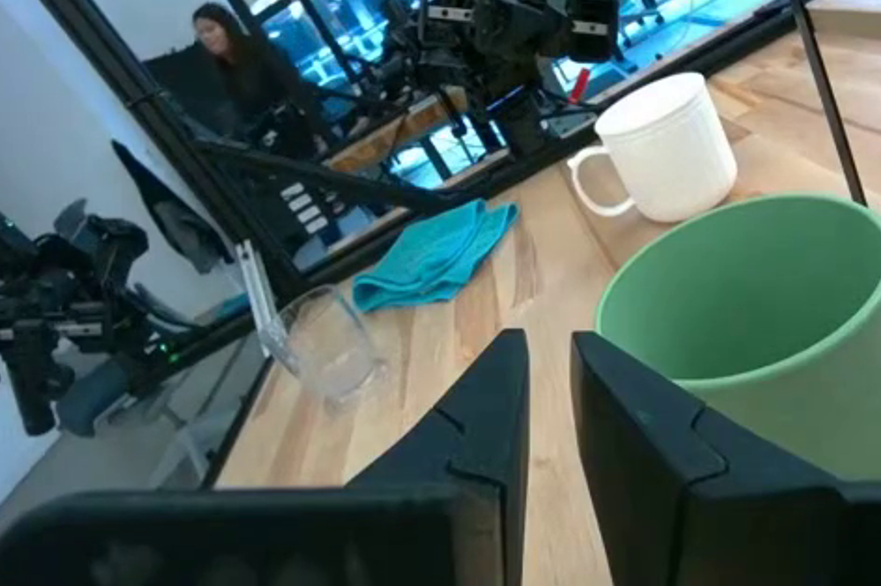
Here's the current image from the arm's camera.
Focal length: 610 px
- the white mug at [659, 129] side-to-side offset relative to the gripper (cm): right: 9.7
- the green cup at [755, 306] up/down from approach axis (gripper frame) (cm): down: 3.3
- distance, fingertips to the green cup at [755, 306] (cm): 11.8
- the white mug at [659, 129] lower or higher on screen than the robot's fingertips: higher
